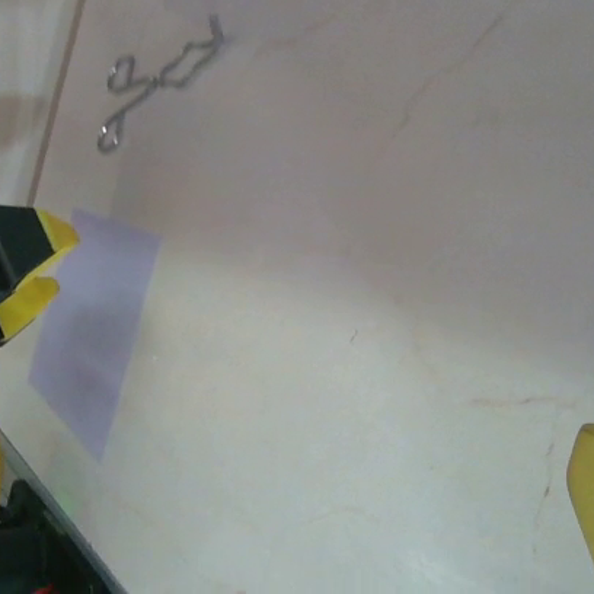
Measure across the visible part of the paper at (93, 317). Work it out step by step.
Physical size ≈ 19.6 cm
Opposite edges: (64, 421), (120, 223)
Apparent size = √((120 − 64)² + (421 − 223)²) = 206 px
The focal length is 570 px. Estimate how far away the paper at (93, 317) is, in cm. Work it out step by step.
Depth = focal length × physical size ÷ apparent size = 570 × 19.6 ÷ 206 = 54.2 cm
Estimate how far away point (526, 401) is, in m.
0.233
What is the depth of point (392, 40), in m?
0.327
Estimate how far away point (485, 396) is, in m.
0.246
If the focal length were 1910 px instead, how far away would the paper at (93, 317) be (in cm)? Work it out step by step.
Depth = focal length × physical size ÷ apparent size = 1910 × 19.6 ÷ 206 = 181.7 cm
